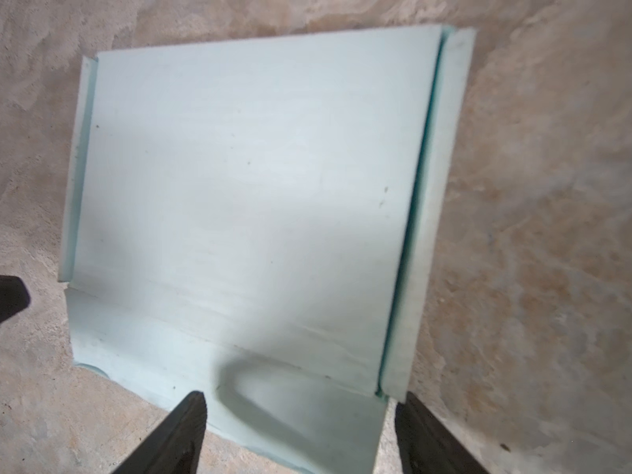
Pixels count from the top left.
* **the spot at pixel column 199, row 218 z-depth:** 0.10 m
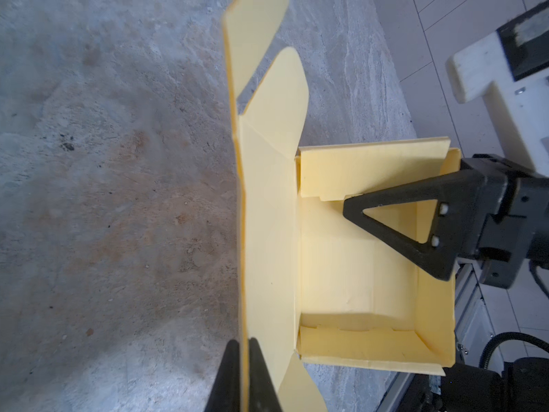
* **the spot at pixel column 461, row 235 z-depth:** 0.16 m
